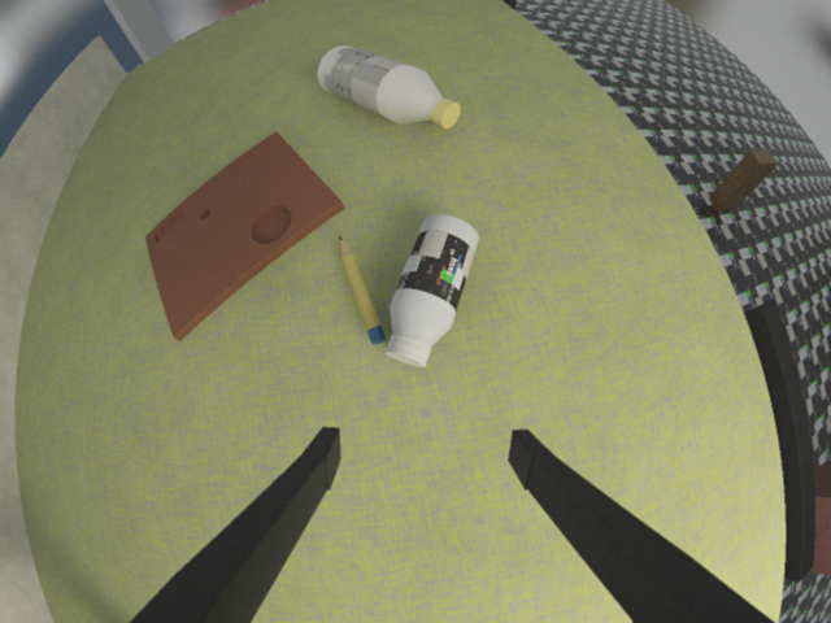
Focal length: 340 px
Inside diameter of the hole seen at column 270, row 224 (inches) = 1.8
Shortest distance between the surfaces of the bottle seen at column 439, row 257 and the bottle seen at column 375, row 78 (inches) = 4.8
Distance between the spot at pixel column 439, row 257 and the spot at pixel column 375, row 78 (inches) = 8.9
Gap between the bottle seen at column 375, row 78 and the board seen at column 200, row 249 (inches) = 3.3
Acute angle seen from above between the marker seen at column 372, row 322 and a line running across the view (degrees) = 68
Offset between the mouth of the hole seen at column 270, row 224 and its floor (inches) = 0.4
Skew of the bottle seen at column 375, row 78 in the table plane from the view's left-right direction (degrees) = 43
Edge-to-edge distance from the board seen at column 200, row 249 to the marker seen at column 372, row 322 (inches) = 1.1
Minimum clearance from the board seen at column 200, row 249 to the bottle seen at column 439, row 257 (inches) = 3.5
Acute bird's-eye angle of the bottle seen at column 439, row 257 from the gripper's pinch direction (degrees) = 72
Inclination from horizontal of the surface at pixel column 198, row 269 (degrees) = 0
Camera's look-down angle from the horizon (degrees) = 70
